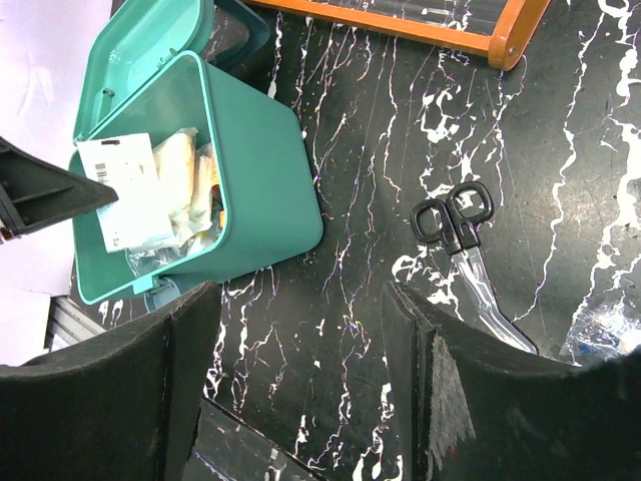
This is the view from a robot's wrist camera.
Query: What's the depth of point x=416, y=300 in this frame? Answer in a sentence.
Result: Seen from the camera, point x=416, y=300 lies at a depth of 4.6 in.
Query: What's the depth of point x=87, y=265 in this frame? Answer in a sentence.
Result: Seen from the camera, point x=87, y=265 lies at a depth of 15.0 in.
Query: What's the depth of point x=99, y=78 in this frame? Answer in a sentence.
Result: Seen from the camera, point x=99, y=78 lies at a depth of 17.6 in.
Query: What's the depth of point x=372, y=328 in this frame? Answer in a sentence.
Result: Seen from the camera, point x=372, y=328 lies at a depth of 13.1 in.
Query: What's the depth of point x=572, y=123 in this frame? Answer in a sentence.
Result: Seen from the camera, point x=572, y=123 lies at a depth of 10.1 in.
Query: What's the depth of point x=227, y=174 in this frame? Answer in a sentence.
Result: Seen from the camera, point x=227, y=174 lies at a depth of 10.7 in.
